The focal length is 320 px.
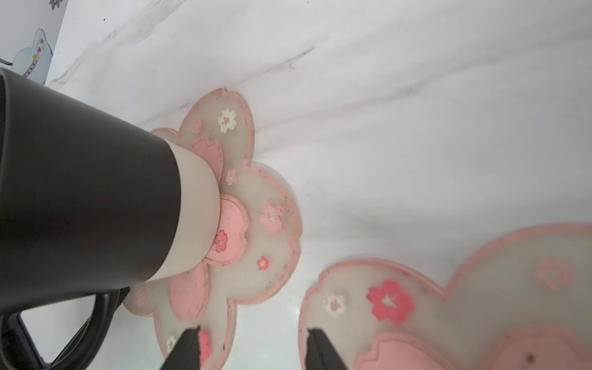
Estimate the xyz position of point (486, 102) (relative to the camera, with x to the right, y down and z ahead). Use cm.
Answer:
(6.1, -2.6, 11.3)

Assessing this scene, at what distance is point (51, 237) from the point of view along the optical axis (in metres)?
0.087

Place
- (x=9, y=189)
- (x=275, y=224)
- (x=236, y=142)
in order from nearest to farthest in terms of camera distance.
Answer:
(x=9, y=189) → (x=275, y=224) → (x=236, y=142)

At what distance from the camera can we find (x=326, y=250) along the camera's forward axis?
0.134 metres

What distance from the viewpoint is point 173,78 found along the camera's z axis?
208 millimetres

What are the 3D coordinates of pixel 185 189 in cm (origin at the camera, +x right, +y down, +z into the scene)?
(-5.1, 0.2, 13.8)

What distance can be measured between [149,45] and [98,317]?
0.622 ft

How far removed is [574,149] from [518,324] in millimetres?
49

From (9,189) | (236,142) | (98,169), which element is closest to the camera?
(9,189)

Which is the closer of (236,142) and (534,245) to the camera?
(534,245)

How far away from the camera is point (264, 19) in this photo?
171 millimetres

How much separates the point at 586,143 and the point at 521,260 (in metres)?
0.035

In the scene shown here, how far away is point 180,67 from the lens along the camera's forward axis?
206mm

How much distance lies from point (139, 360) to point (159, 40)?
0.687 ft

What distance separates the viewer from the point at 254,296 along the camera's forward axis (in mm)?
149

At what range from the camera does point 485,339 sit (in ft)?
0.343

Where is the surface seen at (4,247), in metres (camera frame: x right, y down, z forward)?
(-0.081, 0.017, 0.078)

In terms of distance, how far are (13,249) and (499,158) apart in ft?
0.487

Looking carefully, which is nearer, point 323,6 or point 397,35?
point 397,35

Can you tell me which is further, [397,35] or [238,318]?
[238,318]

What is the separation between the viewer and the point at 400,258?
0.120 metres

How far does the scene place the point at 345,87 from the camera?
0.459 ft

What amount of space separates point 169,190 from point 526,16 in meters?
0.138
